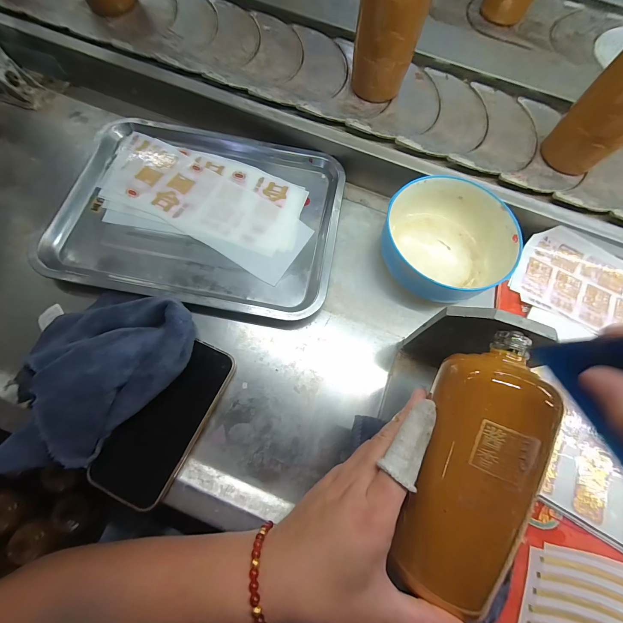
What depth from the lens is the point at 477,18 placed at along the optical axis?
1.751ft

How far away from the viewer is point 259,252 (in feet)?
1.257

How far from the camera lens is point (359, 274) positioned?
1.265ft

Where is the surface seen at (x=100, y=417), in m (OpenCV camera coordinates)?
(-0.189, 0.095, 0.265)

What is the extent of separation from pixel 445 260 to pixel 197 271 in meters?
0.325

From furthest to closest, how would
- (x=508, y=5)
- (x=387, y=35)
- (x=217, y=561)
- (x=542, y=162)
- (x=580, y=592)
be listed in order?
(x=508, y=5), (x=542, y=162), (x=387, y=35), (x=580, y=592), (x=217, y=561)

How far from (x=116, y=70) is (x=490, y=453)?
2.237 feet

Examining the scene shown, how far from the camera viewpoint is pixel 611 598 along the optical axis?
0.900ft

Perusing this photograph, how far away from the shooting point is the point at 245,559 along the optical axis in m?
0.201

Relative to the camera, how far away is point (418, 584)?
0.652 feet

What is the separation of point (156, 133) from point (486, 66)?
0.535 meters

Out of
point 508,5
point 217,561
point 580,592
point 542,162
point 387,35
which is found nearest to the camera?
point 217,561

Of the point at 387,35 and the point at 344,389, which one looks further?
the point at 387,35

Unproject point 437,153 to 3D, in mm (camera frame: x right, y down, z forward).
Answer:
(179, -225, 421)

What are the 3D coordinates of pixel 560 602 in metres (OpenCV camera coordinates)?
(0.226, 0.264, 0.270)

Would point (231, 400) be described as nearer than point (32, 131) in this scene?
Yes

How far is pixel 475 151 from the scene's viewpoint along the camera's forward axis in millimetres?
431

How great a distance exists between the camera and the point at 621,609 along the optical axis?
271 mm

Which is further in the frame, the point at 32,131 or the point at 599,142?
the point at 32,131

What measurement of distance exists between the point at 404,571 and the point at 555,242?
0.433m

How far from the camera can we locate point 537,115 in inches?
18.11

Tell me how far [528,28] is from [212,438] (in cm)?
84.2

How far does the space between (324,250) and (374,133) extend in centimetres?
19.6
